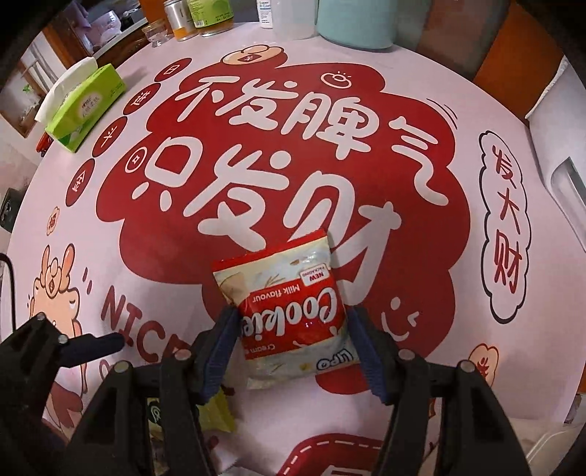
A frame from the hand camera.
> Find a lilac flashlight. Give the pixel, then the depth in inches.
I can't tell, because I don't see any lilac flashlight.
> Figure out whether point x=173, y=125 or point x=350, y=434 is nearer the camera.
Point x=350, y=434 is closest.
> What's the z-distance of the printed pink-and-red round table mat @ x=366, y=121 from the camera?
Close to 6.2in.
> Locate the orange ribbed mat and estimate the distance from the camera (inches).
No orange ribbed mat in view, so I can't say.
> Please verify whether the lens is less than 10in from the red-and-white glossy cookie packet. Yes or no?
yes
